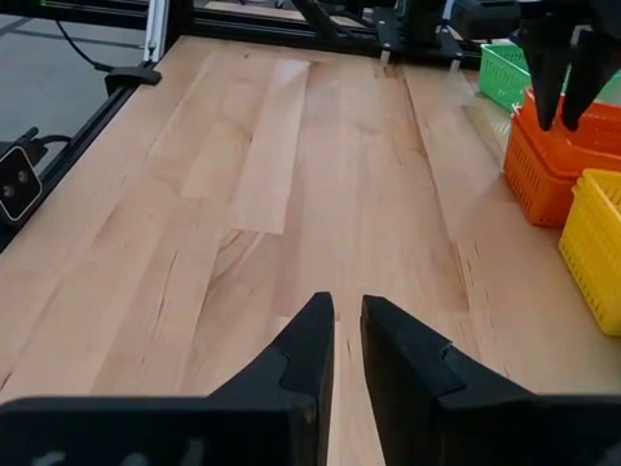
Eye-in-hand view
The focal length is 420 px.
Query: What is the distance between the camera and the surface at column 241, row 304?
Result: 28.2 cm
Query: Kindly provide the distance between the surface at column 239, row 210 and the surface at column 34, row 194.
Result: 15.6 cm
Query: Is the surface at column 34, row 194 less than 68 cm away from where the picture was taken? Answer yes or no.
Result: Yes
